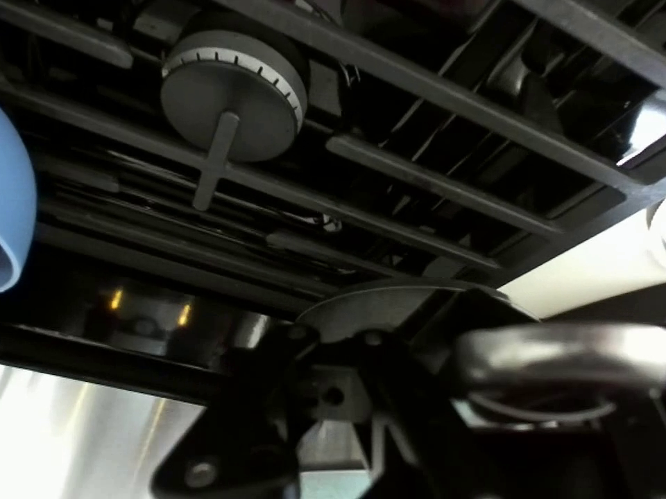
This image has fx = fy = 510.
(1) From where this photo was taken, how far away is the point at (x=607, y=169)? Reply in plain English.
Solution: Estimated at 0.218m.
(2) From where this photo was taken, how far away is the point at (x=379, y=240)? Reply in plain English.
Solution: Estimated at 0.320m.
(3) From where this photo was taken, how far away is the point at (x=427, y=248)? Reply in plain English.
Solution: Estimated at 0.296m.
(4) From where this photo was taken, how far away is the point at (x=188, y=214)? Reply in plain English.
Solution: Estimated at 0.315m.
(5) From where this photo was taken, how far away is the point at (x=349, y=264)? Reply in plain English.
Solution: Estimated at 0.330m.
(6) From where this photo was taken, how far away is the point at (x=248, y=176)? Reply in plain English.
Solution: Estimated at 0.261m.
